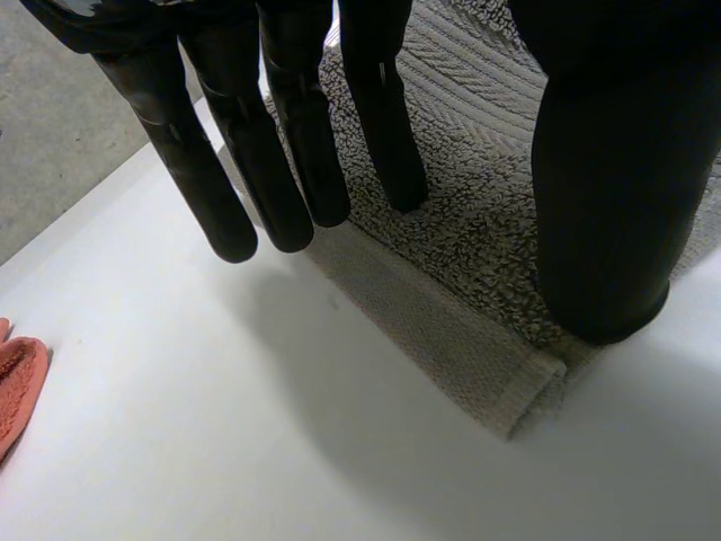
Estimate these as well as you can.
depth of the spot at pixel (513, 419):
0.092 m
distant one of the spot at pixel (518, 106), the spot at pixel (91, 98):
the spot at pixel (91, 98)
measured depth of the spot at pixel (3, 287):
0.409 m
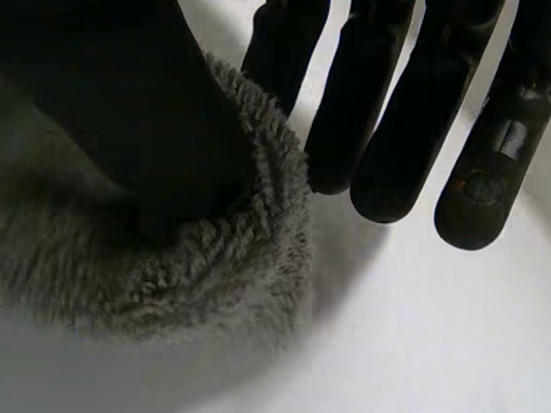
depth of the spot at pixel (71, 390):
0.147 m
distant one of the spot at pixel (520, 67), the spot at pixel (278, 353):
the spot at pixel (278, 353)
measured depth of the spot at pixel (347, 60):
0.137 m
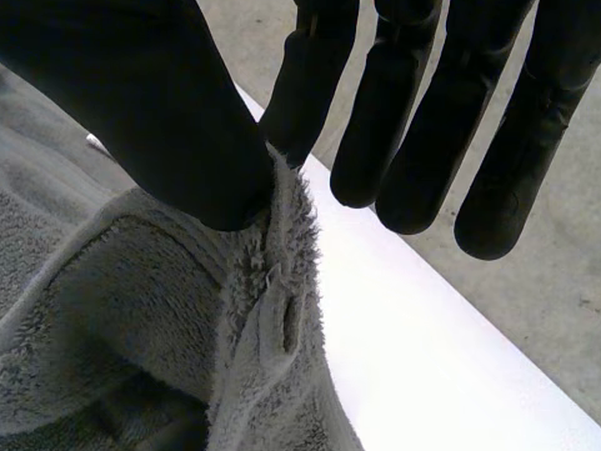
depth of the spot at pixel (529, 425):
0.508 m
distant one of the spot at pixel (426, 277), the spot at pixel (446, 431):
the spot at pixel (426, 277)
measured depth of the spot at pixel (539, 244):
0.617 m
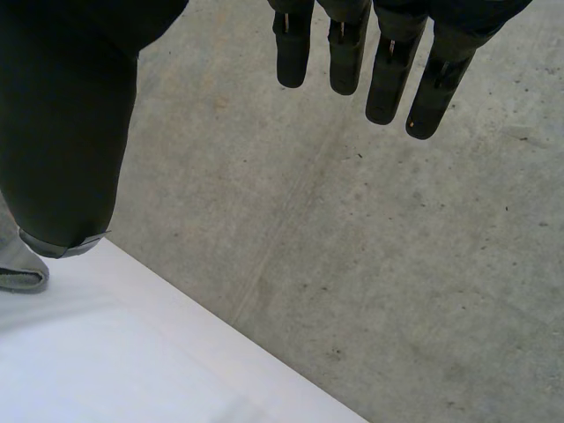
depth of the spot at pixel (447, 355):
0.594 m
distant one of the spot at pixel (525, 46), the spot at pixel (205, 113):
the spot at pixel (205, 113)
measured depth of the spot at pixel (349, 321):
0.650 m
